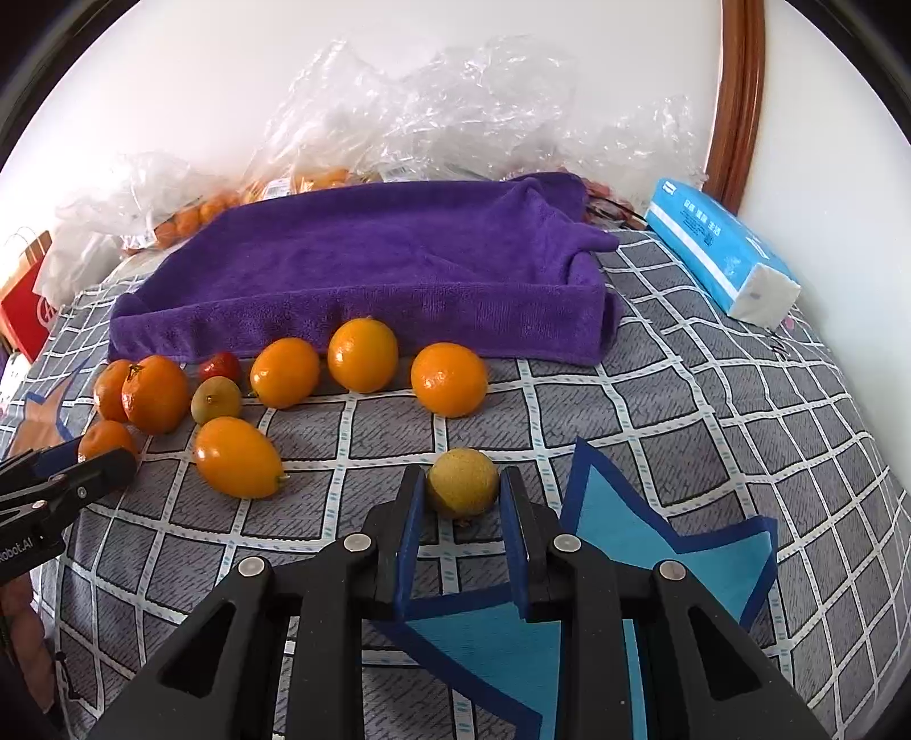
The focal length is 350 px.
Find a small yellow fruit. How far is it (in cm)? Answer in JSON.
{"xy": [463, 482], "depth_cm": 10.9}
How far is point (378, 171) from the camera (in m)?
0.320
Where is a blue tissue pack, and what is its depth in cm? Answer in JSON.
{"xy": [721, 251], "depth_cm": 20.5}
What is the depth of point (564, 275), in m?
0.202
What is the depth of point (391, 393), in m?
0.163
